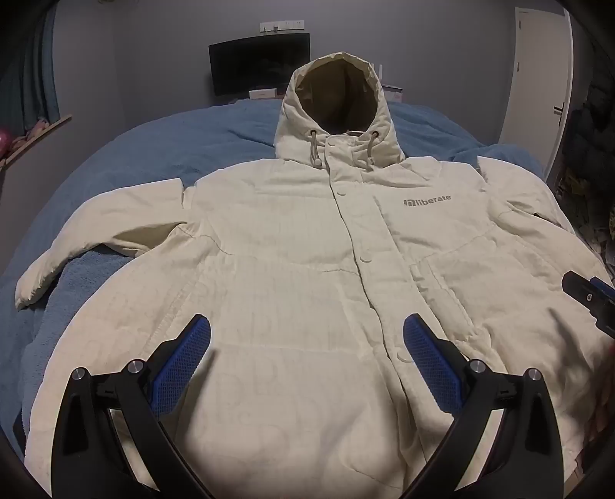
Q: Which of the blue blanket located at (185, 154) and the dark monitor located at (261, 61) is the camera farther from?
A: the dark monitor
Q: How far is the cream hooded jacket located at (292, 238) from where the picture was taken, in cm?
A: ~29.7 cm
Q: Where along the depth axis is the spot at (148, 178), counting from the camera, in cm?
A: ~39.6 cm
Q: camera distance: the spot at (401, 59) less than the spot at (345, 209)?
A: no
